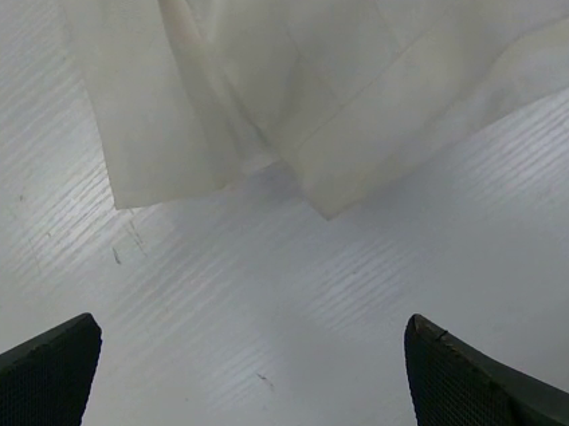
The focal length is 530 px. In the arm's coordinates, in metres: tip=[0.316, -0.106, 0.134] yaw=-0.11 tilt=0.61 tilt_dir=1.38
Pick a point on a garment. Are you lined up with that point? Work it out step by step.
Garment: pixel (342, 58)
Where the gripper would land if it went straight down: (244, 231)
Gap right in the picture ≈ 0.046 m
Gap up in the picture ≈ 0.084 m
Picture right, in the arm's axes = (cos(yaw), sin(yaw)) = (cos(-0.11), sin(-0.11)) = (0.994, -0.110)
Picture up, in the arm's axes = (-sin(yaw), cos(yaw)) = (0.110, 0.994)
Move = gap right × picture right + gap up × picture up = 0.046 × (0.994, -0.110) + 0.084 × (0.110, 0.994) = (0.055, 0.078) m
Goal = tip + move = (0.316, -0.106) + (0.055, 0.078) = (0.371, -0.028) m
Distance to move = √(0.055² + 0.078²) = 0.095 m
Lined up (within 0.02 m)? 0.095 ≥ 0.02, so no
